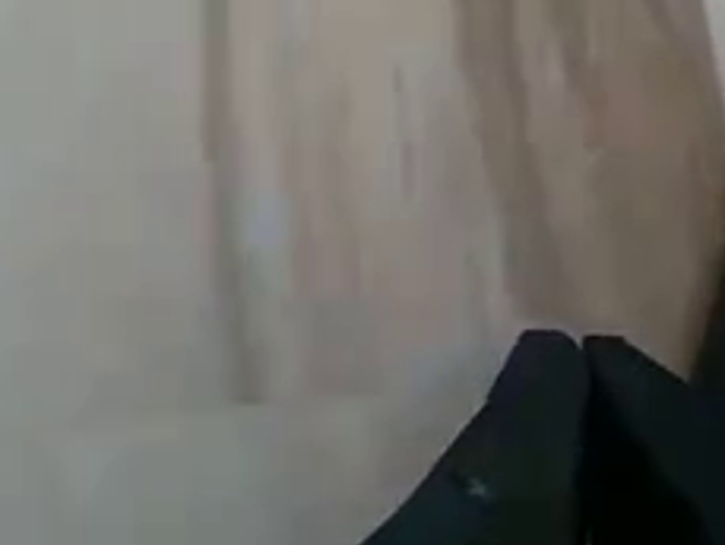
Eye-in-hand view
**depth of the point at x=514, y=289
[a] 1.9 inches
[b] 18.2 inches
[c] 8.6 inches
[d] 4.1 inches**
d

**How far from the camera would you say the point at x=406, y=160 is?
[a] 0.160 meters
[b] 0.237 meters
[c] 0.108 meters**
c

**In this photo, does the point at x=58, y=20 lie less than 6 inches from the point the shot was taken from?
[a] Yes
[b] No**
a

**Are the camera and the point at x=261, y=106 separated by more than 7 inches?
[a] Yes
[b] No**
b

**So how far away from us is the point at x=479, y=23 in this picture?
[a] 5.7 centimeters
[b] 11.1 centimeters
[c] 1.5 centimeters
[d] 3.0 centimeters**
b

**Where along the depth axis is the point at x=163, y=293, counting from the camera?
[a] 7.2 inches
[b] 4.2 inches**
b

